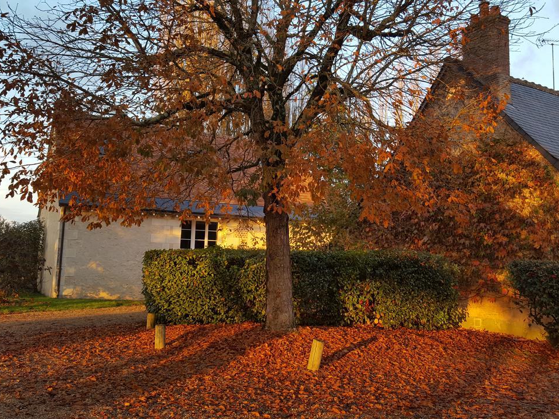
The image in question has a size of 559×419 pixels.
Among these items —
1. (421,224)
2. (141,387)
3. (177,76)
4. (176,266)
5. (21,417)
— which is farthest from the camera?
(421,224)

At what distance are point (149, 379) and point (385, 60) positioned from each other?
5.17 m

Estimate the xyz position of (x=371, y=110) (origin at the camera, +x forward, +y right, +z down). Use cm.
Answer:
(675, 128, -137)

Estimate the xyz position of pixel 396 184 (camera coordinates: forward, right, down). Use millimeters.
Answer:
(5903, 1419, -301)

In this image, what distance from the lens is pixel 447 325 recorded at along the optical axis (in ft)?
29.1

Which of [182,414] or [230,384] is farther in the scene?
[230,384]

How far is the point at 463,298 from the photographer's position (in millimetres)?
9413

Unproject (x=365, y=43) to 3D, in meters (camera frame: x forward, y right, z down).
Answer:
(7.08, 1.25, -2.42)

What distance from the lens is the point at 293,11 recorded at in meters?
6.14

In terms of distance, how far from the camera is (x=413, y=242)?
11.1 metres

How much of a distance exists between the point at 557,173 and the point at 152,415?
32.0ft

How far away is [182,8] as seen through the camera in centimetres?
673

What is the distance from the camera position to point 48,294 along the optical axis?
14.8 metres

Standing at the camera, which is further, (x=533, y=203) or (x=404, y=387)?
(x=533, y=203)

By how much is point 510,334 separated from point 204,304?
5.55 m

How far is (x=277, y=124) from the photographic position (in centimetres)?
656

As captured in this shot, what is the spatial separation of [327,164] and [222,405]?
2706mm

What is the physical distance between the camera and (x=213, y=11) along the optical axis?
6709 mm

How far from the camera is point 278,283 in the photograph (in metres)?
7.41

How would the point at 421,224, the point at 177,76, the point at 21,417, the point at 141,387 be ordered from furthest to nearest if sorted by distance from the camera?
the point at 421,224
the point at 177,76
the point at 141,387
the point at 21,417

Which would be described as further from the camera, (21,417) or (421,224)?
(421,224)

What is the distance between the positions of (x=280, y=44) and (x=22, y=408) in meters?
5.28

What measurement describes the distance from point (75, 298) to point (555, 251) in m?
12.1
